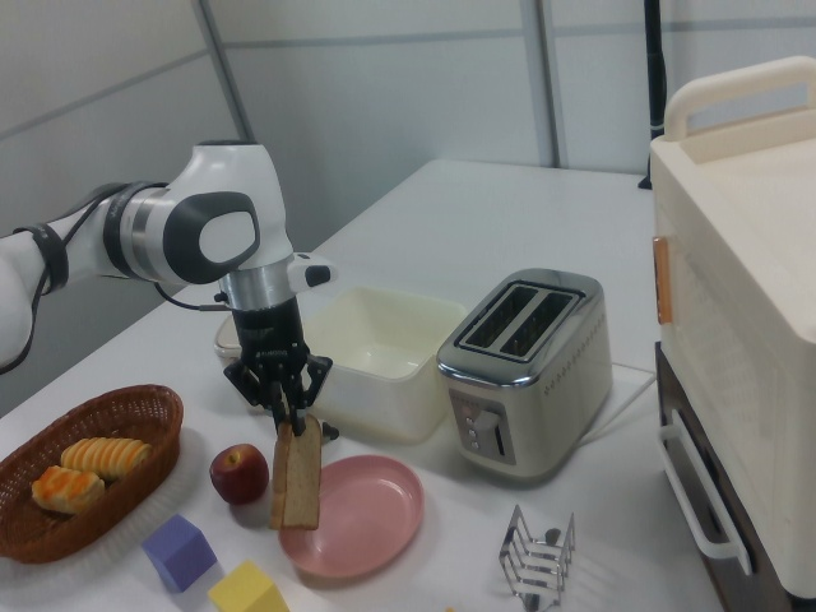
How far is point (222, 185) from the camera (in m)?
0.777
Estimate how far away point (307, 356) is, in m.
0.905
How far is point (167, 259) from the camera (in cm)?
73.7
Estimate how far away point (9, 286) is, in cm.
59.0
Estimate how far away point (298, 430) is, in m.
0.942
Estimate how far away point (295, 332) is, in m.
0.887
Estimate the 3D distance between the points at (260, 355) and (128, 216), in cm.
23.1
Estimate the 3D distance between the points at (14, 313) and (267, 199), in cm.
29.8
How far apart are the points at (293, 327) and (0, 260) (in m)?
0.345
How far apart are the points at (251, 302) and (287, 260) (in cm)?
6.1
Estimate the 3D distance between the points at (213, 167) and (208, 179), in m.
0.016
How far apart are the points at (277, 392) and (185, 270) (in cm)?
25.1
